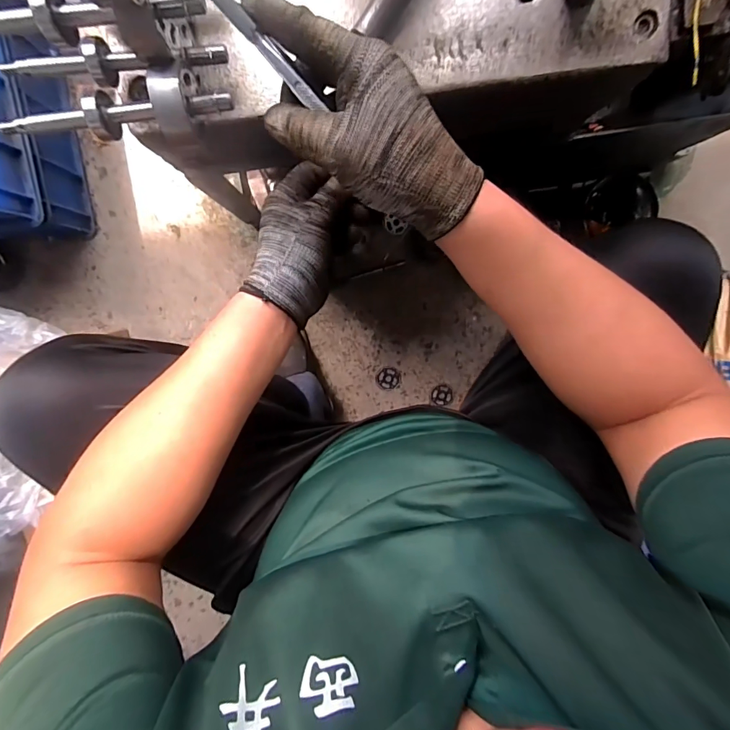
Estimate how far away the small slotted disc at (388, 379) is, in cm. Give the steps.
Edges: (375, 378), (401, 378)
True size ≈ 5.4 cm
Size in pixels = 401 - 375 = 26 px
Focal length ≈ 410 px
Depth = focal length × true size / size in pixels = 410 × 5.4 / 26 = 85.2 cm
